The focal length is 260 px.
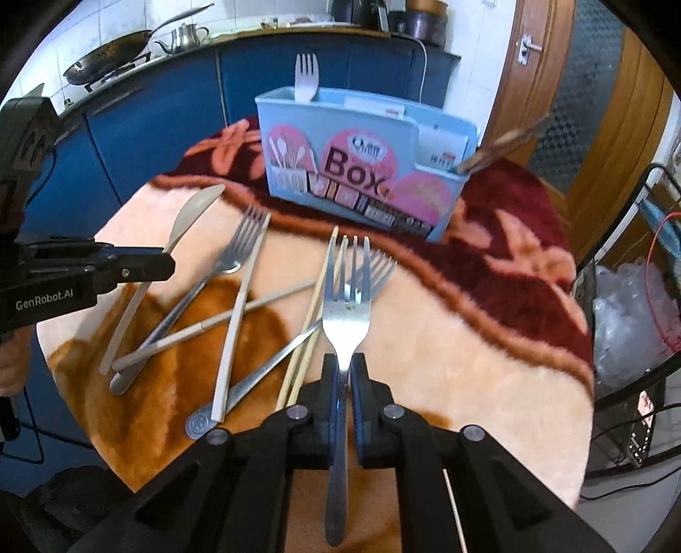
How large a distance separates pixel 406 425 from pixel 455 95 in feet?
5.372

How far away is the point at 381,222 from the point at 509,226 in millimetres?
156

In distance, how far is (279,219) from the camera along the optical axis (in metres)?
0.226

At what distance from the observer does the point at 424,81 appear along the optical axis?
35.93 inches

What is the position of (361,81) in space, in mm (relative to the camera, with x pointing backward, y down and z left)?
(-751, -820, -80)

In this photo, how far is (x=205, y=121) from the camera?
0.542 m

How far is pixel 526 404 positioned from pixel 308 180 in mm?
257

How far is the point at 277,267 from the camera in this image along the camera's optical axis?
0.197m

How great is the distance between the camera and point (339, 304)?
138 millimetres

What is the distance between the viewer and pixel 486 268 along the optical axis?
0.204 meters

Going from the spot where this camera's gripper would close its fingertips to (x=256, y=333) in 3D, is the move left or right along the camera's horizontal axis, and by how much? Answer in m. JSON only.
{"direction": "left", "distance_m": 0.058}

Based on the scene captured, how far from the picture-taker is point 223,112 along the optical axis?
1.829 feet

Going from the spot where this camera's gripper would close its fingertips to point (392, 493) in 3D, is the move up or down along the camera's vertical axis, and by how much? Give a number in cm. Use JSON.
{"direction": "down", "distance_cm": 7.5}

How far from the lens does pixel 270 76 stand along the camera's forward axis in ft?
1.806

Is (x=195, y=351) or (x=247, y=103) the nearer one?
(x=195, y=351)

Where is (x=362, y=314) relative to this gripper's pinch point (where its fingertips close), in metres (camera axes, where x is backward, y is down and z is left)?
(-0.006, -0.027, -0.010)

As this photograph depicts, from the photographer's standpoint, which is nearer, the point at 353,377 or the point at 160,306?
the point at 353,377

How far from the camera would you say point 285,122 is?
0.178m

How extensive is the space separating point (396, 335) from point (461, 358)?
0.049 m

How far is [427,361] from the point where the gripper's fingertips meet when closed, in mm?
63

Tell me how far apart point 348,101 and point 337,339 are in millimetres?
217

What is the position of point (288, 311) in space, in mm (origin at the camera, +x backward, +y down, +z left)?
(-177, 11, 36)

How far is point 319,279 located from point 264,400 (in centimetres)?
9.3

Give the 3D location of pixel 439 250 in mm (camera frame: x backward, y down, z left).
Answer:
(-216, -39, -86)

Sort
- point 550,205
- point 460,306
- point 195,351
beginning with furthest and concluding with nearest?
point 550,205 > point 460,306 > point 195,351

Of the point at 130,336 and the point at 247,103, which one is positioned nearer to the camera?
the point at 130,336

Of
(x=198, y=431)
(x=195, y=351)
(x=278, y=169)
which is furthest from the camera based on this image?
(x=278, y=169)
